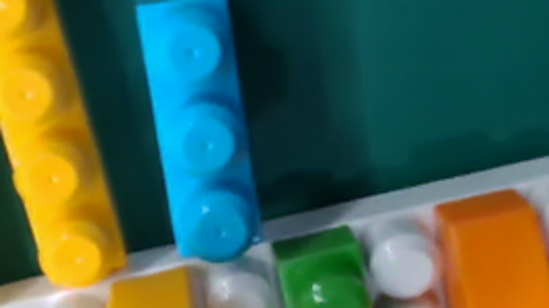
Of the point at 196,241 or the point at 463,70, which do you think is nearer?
the point at 196,241

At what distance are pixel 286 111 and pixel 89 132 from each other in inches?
3.17

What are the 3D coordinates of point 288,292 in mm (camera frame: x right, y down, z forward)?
(5, 51, 345)

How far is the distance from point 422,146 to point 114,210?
0.421 ft

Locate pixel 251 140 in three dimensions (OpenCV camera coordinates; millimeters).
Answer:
(-9, -5, 374)

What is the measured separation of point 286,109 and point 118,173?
2.85 inches

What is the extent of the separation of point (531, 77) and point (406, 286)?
10.1 centimetres

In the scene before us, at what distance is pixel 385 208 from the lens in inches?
14.61

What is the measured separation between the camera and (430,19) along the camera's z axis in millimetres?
372

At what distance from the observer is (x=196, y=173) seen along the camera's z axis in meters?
0.316

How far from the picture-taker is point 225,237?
0.321 meters

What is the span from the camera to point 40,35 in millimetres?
326

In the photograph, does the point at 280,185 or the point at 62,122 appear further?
the point at 280,185

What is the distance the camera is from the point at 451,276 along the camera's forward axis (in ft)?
1.173

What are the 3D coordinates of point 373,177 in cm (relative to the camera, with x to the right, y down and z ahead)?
(4.0, 1.0, 38.7)

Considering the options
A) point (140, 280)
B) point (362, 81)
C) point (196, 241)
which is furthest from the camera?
point (362, 81)

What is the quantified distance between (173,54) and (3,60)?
65 millimetres

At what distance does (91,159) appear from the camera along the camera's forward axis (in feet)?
1.126

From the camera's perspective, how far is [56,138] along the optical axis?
0.329 metres

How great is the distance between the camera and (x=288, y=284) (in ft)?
1.130

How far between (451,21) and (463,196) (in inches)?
2.70

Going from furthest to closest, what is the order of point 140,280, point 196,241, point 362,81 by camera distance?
point 362,81
point 140,280
point 196,241
